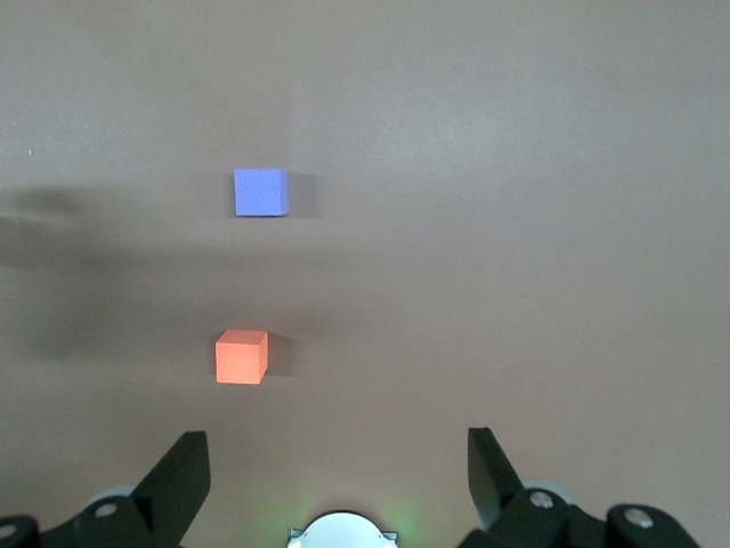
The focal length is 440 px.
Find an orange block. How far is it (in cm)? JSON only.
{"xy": [242, 351], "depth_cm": 62.3}
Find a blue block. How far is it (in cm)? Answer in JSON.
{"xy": [262, 188], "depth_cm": 56.9}
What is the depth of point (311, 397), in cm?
69.9
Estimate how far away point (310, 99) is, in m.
0.603
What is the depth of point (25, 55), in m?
0.592
